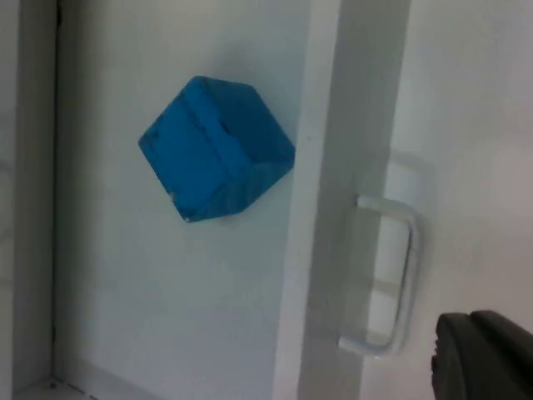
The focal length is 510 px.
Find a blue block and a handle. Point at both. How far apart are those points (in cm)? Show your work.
Blue block: pixel (217, 149), depth ≈ 23.6 cm
Handle: pixel (391, 208), depth ≈ 24.9 cm
Difference in the image plane ≈ 8.8 cm
Depth difference = 24.9 - 23.6 = 1.3 cm
Straight-line distance = sqrt(difference in the image plane^2 + depth difference^2) = sqrt(8.8^2 + 1.3^2) = 8.9 cm
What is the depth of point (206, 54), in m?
0.306
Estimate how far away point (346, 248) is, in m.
0.229
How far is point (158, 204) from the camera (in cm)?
33.4
